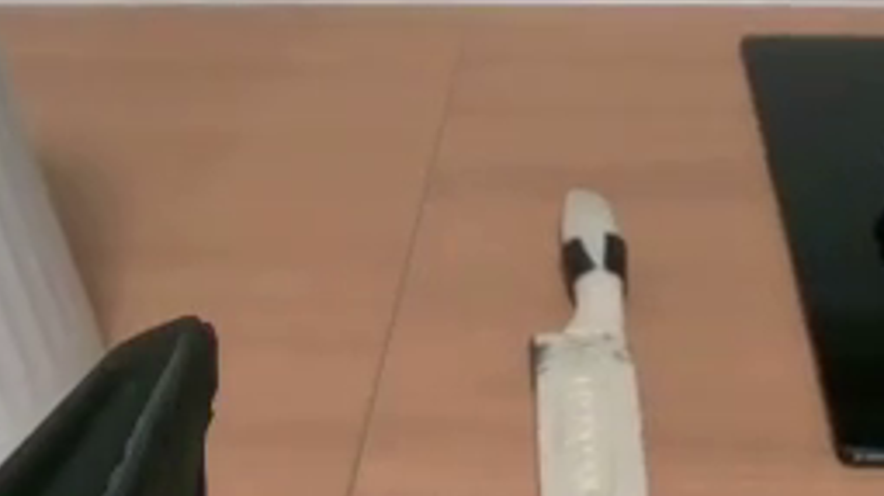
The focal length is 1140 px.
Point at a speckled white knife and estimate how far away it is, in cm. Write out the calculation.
Pixel: (591, 445)
Endpoints: (537, 410), (640, 403)
Apparent size = sqrt((640 - 537)^2 + (410 - 403)^2) = 103 px
Physical size: about 4.2 cm
Distance = focal length * physical size / apparent size = 1140 * 4.2 / 103 = 46.5 cm
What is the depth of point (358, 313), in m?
0.53
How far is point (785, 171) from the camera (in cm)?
62.4
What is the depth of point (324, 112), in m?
0.69
